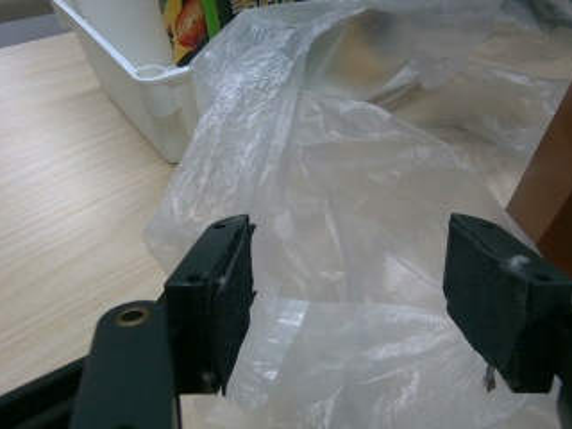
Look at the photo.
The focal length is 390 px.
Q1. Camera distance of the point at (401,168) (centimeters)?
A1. 15.6

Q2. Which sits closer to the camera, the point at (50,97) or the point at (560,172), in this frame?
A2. point at (560,172)

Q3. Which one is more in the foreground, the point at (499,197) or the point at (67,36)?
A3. point at (499,197)

